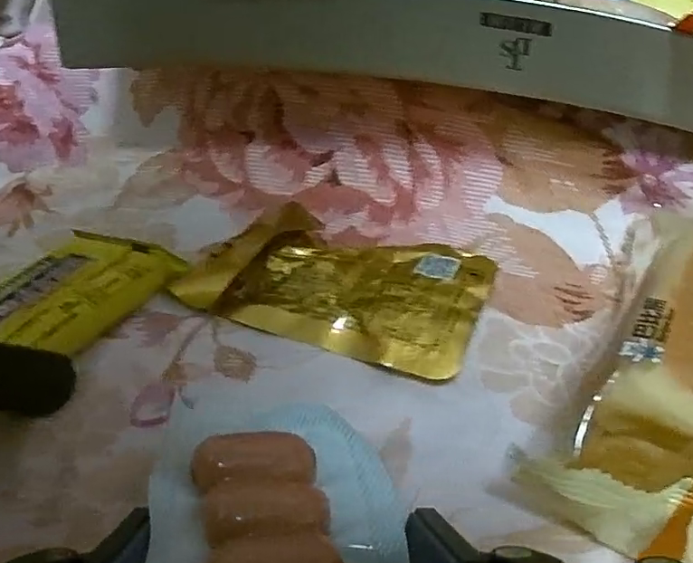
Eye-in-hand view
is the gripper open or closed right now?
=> It looks open, with the two jaws apart at the bottom of the frame.
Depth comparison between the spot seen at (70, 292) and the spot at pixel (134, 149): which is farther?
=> the spot at pixel (134, 149)
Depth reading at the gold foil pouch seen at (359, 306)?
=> 21.7 cm
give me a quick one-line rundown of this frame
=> Several wrapped snack-like packets, one of them gold foil, lie on a floral-patterned surface with a pale box along the top edge and a pack of brownish-pink rounded pieces near the bottom.
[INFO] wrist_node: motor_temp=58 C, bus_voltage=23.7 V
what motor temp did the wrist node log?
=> 58 C
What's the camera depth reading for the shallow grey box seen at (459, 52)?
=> 22.0 cm
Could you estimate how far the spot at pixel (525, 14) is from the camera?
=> 20.6 cm
